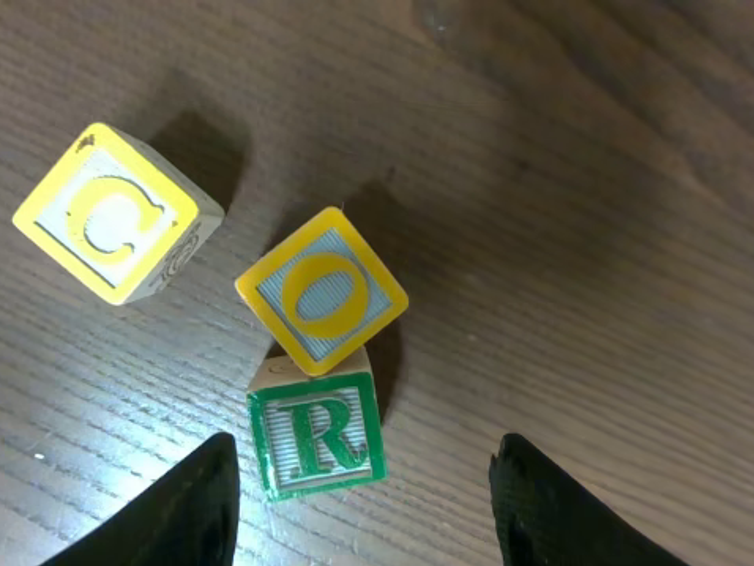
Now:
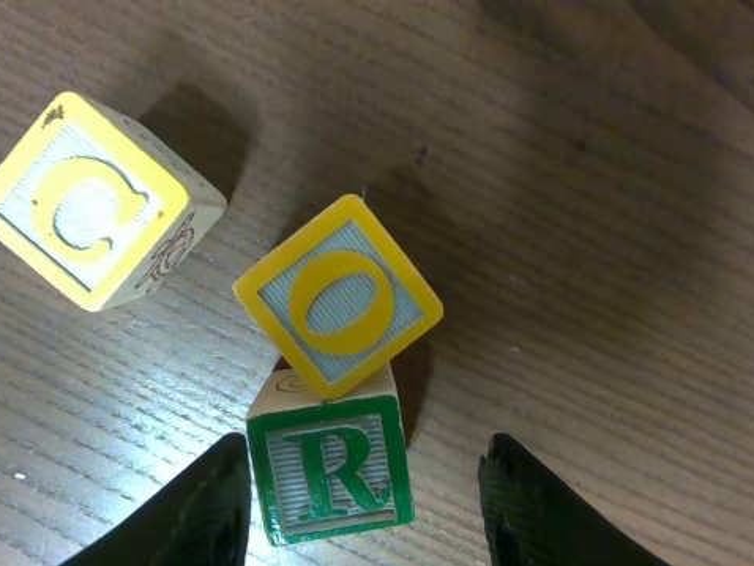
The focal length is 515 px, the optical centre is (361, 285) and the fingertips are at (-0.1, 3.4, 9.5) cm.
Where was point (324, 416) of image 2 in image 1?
[311, 390]
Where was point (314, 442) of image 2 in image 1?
[303, 412]
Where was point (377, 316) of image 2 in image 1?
[354, 306]
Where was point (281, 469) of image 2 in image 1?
[275, 436]
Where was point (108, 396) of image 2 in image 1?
[118, 383]
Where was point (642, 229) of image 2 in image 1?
[577, 235]
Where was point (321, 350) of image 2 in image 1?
[308, 335]
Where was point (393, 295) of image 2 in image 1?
[367, 289]
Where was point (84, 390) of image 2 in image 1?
[97, 378]
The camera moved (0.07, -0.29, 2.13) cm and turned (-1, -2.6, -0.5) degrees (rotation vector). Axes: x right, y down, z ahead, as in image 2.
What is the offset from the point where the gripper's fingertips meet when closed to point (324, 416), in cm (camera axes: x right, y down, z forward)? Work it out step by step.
Same point in image 1: (311, 390)
Lens distortion: small
With the camera's turn undone = (311, 390) rotated by (1, 2.6, 0.5) degrees = (334, 380)
Disparity in y = 380 - 416 = -36 px
Pixels from centre = 380 - 285 = 95 px
Depth = (focal length * move down - pixels from centre * move ahead) / disparity = (515 * (-0.29) - 95 * 2.13) / (-36) = (-149.35 - 202.35) / (-36) = -351.7 / (-36) = 9.8 cm
Right of the camera = (x - centre x) * depth / focal length = (324 - 361) * 9.8 / 515 = -0.7 cm
Down from the camera = (y - centre y) * depth / focal length = (416 - 285) * 9.8 / 515 = 2.5 cm
From the fingertips = (right, down, depth) - fingertips = (-0.7, 2.5, 9.8) - (-0.1, 3.4, 9.5) = (-0.6, -0.9, 0.3) cm
Between the fingers? maybe
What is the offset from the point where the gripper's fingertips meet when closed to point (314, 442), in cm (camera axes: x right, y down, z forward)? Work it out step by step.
Same point in image 1: (303, 412)
Lens distortion: small
With the camera's turn undone = (303, 412) rotated by (1, 2.6, 0.5) degrees = (326, 402)
Disparity in y = 402 - 442 = -40 px
Pixels from centre = 402 - 285 = 117 px
Depth = (focal length * move down - pixels from centre * move ahead) / disparity = (515 * (-0.29) - 117 * 2.13) / (-40) = (-149.35 - 249.21) / (-40) = -398.56 / (-40) = 10.0 cm
Right of the camera = (x - centre x) * depth / focal length = (314 - 361) * 10.0 / 515 = -0.9 cm
Down from the camera = (y - centre y) * depth / focal length = (442 - 285) * 10.0 / 515 = 3.0 cm
From the fingertips = (right, down, depth) - fingertips = (-0.9, 3.0, 10.0) - (-0.1, 3.4, 9.5) = (-0.8, -0.4, 0.5) cm
Between the fingers? maybe
